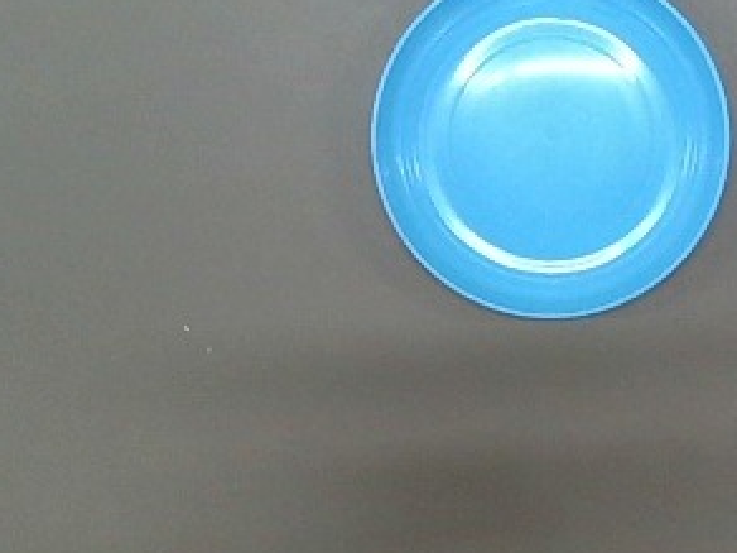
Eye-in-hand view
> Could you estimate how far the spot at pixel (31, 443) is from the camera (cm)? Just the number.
63.0
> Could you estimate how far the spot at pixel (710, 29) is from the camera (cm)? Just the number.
52.7
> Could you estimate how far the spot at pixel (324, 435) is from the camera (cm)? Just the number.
59.8
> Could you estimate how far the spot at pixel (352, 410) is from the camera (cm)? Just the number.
59.3
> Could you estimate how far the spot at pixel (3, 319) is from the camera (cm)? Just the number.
62.1
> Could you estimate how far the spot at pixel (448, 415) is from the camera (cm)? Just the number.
58.4
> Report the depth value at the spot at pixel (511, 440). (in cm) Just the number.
57.9
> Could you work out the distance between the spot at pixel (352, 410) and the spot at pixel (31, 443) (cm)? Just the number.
19.4
